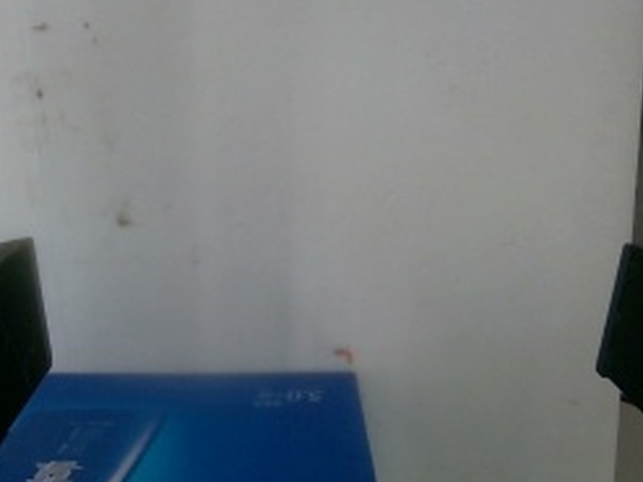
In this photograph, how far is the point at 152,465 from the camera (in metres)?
0.220

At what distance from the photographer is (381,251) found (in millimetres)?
295

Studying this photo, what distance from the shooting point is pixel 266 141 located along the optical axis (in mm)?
281

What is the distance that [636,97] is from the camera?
0.284 meters

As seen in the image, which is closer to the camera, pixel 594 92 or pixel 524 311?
pixel 594 92

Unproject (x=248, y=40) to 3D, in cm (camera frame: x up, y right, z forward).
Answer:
(9.7, -3.6, 27.1)

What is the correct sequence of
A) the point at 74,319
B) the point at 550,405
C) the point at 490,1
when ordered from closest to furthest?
1. the point at 490,1
2. the point at 74,319
3. the point at 550,405

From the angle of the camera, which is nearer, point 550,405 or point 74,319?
point 74,319

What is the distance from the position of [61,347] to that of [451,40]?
0.258 metres

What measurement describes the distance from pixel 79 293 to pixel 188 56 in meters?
0.137

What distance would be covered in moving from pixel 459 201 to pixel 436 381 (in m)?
0.098

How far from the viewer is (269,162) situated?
0.930ft

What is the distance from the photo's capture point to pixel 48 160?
0.913ft

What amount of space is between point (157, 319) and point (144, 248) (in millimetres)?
39

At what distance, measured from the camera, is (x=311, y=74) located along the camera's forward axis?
27.5 cm

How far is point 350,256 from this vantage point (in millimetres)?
295

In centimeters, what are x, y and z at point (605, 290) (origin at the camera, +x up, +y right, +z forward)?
(-2.5, 14.5, 30.4)

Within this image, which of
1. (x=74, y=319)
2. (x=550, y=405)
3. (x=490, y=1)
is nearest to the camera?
(x=490, y=1)

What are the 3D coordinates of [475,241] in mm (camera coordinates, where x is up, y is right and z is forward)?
(0, 77, 296)

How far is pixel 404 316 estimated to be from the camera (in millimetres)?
303

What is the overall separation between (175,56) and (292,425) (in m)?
0.183

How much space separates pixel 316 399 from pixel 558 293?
0.449 ft

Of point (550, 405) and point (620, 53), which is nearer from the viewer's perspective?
point (620, 53)
